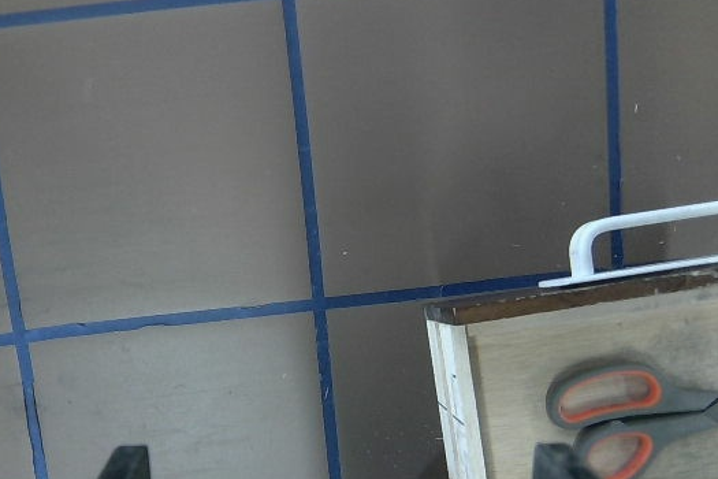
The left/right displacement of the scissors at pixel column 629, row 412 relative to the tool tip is nineteen centimetres right.
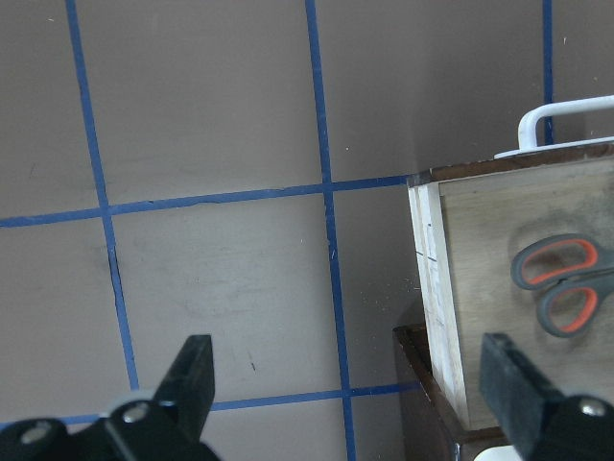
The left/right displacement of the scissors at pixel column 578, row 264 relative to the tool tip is twenty centimetres right.
